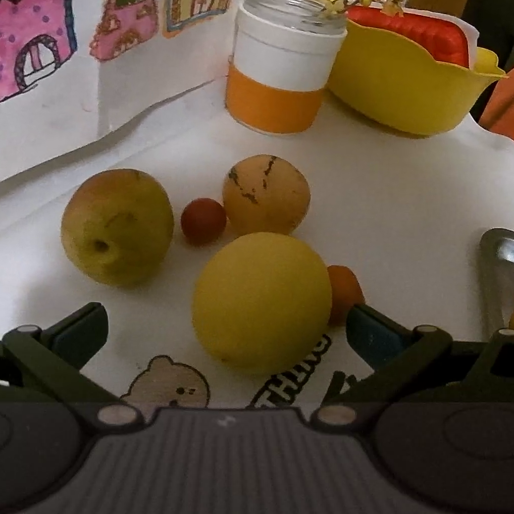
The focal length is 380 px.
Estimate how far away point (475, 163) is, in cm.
32.6
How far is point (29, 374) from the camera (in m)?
0.072
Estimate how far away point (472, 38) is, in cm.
24.8
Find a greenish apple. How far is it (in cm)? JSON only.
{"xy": [117, 226], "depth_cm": 14.5}
